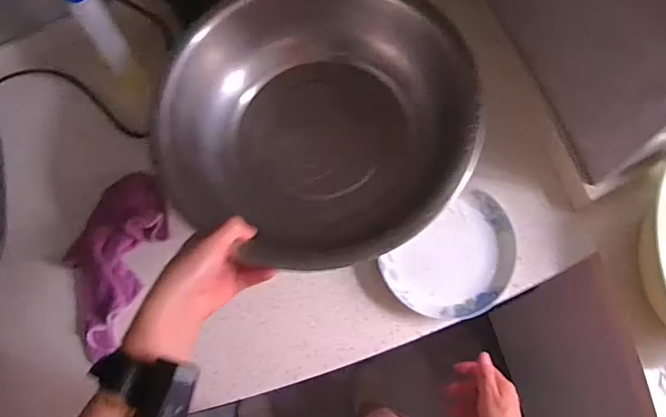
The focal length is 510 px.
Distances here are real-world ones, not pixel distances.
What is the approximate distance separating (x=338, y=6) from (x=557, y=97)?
0.364m

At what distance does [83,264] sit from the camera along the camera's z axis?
1.995 ft

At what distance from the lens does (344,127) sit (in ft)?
1.914

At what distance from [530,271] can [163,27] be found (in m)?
0.638

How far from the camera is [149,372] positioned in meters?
0.352

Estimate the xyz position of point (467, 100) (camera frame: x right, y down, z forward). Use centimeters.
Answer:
(13.0, -10.1, 46.4)

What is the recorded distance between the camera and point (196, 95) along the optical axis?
0.527m

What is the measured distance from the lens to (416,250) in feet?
2.063

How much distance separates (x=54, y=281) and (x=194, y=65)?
1.210 ft

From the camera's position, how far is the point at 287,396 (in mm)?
1228

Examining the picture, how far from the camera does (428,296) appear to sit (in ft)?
2.017

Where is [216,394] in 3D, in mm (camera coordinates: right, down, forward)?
(-140, 231, 580)

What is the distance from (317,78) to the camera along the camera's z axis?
0.601 meters

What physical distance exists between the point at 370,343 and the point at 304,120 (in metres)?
0.282

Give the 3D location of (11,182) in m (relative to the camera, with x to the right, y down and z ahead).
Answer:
(-0.470, -0.029, 0.633)

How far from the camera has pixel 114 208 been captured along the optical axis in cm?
62.0
